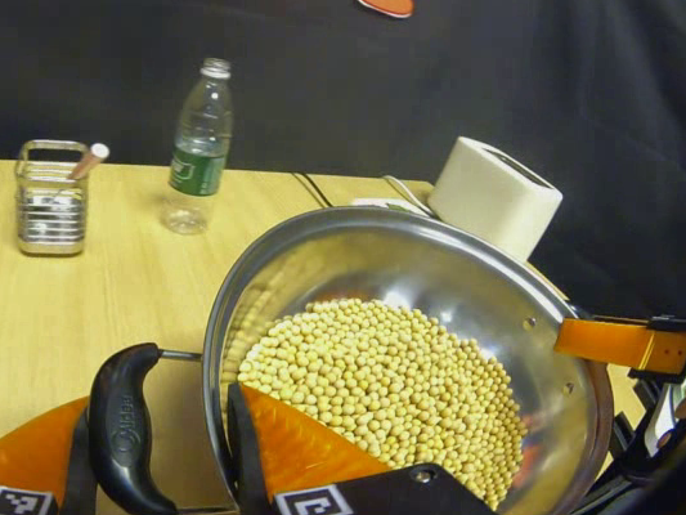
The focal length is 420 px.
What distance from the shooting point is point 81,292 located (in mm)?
333

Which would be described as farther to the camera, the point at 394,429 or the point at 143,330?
the point at 143,330

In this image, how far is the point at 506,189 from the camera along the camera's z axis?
0.620m

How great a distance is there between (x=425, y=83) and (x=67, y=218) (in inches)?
32.47

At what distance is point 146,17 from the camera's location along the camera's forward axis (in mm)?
490

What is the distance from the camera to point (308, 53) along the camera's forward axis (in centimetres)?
68.5

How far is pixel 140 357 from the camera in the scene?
0.133 metres

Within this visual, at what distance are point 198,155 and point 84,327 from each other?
0.250m

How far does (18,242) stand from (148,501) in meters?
0.380

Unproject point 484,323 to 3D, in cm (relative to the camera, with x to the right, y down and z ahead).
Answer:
(12.0, 6.1, 31.9)

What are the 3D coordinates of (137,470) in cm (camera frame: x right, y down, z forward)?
(-4.9, 7.3, 9.5)

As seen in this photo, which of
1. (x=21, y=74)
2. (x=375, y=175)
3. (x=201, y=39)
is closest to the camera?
(x=21, y=74)

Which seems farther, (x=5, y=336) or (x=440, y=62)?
(x=440, y=62)

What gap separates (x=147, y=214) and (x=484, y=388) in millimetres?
448

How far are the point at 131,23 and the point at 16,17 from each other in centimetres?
19.3

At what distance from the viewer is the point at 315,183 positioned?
29.85 inches

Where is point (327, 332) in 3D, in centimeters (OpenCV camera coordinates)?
(-0.8, 5.5, 26.8)

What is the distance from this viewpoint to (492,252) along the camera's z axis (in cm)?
31.4

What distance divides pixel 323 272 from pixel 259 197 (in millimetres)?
398

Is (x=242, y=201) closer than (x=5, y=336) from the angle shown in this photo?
No

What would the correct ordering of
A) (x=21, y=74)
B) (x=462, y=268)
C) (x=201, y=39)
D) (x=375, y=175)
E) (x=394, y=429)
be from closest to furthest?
(x=394, y=429) → (x=462, y=268) → (x=21, y=74) → (x=201, y=39) → (x=375, y=175)

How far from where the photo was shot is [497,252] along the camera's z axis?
31.4 centimetres

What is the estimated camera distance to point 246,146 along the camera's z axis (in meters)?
0.749
